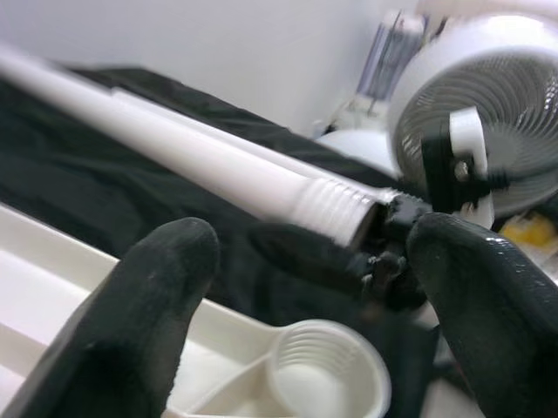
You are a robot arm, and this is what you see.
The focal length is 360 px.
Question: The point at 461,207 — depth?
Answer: 16.8 centimeters

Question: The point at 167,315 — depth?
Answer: 6.8 centimeters

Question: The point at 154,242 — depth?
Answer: 7.6 centimeters

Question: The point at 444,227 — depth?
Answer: 8.4 centimeters

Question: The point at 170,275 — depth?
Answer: 6.9 centimeters

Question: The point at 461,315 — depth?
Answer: 7.5 centimeters

